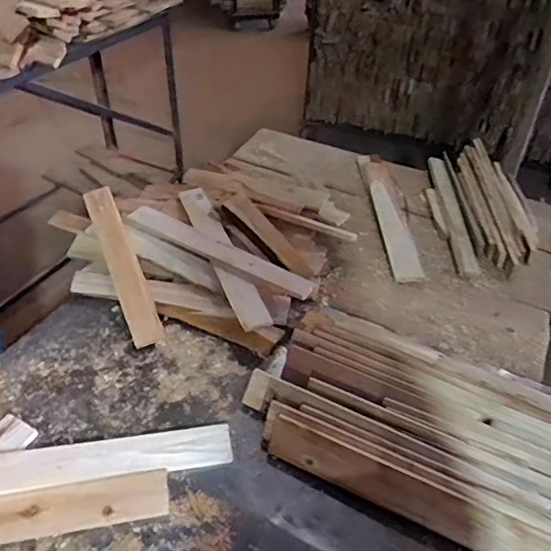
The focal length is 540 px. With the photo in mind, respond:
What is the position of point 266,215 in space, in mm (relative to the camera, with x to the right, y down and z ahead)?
(-21, -146, 1303)

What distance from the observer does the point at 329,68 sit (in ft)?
9.026

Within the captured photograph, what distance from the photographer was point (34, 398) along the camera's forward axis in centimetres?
99.4

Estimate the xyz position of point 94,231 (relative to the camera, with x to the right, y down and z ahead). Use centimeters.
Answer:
(-43.5, -10.6, 128.8)

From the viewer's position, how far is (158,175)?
2.279 meters

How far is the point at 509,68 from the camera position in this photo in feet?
7.884

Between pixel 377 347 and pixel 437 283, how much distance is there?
270 mm

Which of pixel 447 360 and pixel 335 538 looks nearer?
pixel 335 538

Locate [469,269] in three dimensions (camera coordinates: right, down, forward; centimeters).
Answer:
(44.0, -1.5, 123.3)

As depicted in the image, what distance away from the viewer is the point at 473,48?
7.980ft

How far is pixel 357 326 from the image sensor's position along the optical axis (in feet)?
3.681

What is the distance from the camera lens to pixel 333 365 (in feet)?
3.310

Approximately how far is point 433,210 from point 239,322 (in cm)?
63.5

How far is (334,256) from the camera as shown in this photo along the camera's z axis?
1.303 meters

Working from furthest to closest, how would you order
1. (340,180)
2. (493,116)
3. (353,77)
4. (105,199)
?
(353,77), (493,116), (340,180), (105,199)

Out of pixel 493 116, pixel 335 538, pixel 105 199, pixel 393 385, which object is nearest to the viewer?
pixel 335 538

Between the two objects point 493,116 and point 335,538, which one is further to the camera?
point 493,116

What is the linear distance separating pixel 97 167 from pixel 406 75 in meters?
1.525

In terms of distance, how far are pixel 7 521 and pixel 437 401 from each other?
705 mm

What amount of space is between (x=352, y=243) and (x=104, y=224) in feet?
1.956

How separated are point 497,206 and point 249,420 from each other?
0.807m

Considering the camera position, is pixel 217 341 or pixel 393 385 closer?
pixel 393 385

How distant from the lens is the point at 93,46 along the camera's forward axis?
178.4 cm
